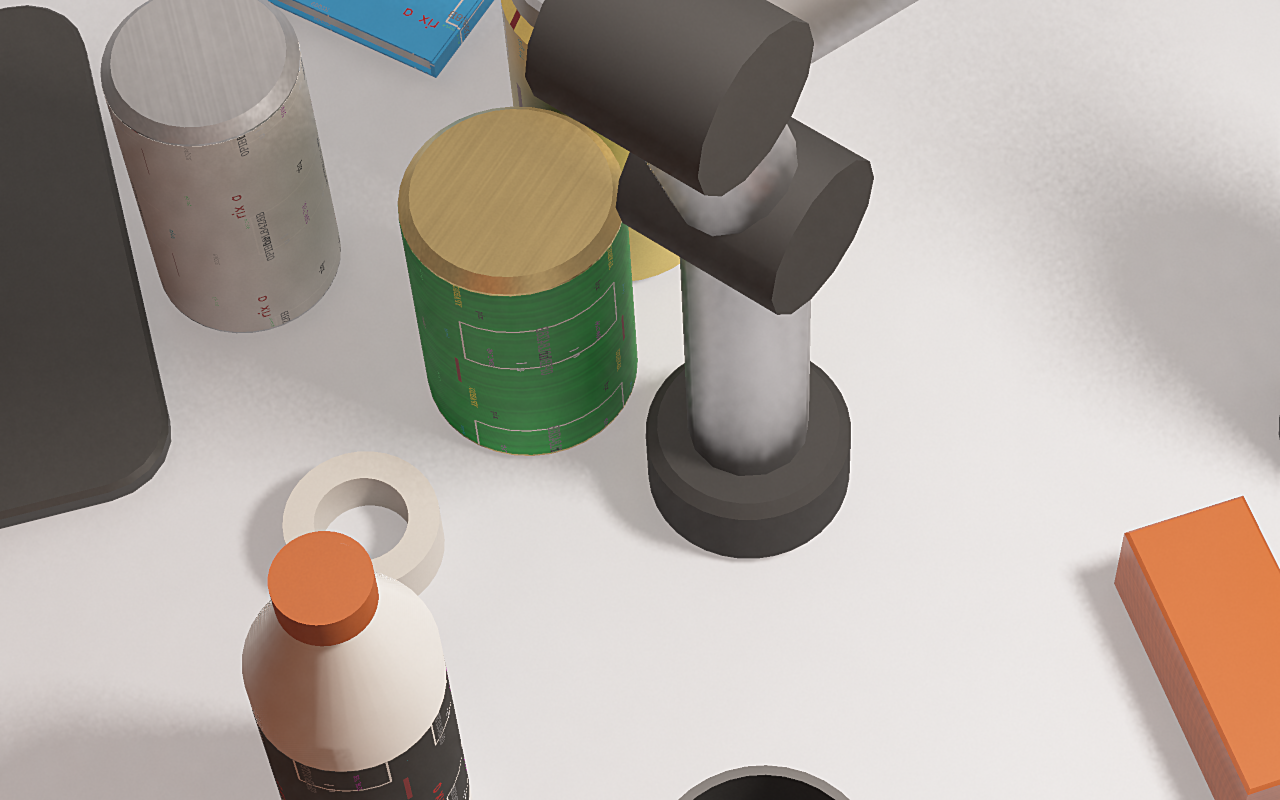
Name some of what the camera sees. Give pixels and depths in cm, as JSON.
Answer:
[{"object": "can", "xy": [520, 279], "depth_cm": 99.7}]

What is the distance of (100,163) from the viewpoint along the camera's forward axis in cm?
114.9

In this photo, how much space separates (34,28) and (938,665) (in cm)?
42.2

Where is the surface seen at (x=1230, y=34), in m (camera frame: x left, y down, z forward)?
(-0.220, -0.136, 1.173)

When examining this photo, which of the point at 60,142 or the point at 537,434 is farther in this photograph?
the point at 60,142

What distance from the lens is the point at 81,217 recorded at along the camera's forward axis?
1137 mm

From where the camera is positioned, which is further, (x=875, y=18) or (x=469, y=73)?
(x=469, y=73)

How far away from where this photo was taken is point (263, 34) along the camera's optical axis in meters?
1.03

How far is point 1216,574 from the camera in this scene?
1013mm

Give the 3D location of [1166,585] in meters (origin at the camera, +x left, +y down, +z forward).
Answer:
(-0.169, 0.060, 1.012)

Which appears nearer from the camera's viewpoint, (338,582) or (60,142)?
(338,582)

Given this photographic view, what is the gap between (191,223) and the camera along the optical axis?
1.06m

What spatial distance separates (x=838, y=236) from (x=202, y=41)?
0.23 metres

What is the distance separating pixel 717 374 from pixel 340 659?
0.553ft

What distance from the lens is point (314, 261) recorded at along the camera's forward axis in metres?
1.10

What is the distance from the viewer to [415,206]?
1.01 m

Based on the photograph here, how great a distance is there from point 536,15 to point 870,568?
0.718 feet

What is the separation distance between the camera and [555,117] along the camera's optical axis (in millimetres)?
1028
